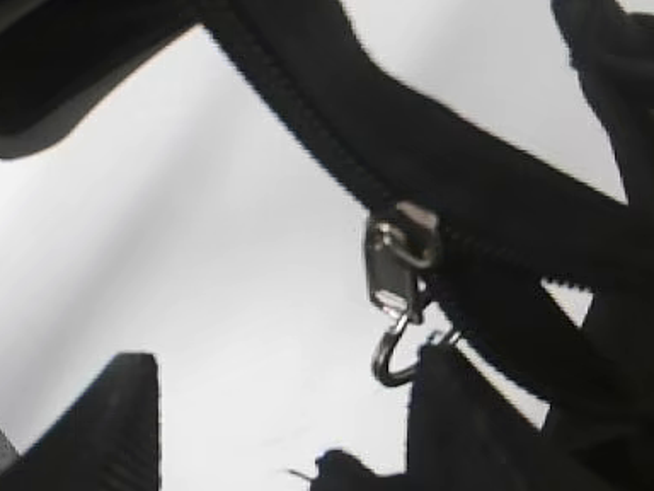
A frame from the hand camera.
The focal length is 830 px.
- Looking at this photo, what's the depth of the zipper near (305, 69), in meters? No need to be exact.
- 0.10 m
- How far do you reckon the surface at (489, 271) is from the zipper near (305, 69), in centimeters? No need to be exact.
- 4 cm
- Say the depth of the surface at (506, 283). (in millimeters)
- 127 mm
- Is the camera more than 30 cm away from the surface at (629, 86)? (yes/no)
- No
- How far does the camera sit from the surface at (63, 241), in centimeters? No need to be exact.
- 45 cm
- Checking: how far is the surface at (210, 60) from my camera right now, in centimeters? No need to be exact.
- 41 cm
